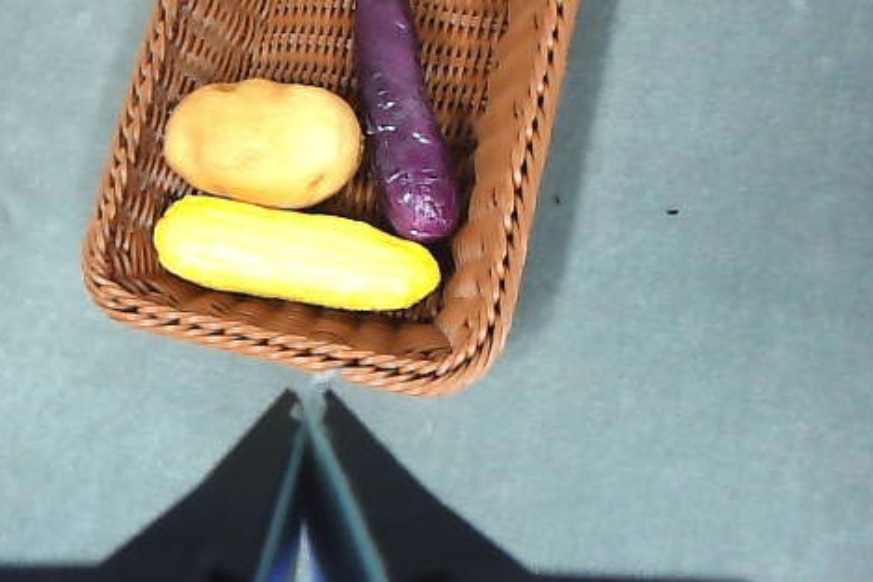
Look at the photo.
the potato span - 0.088 meters
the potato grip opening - 0.054 meters
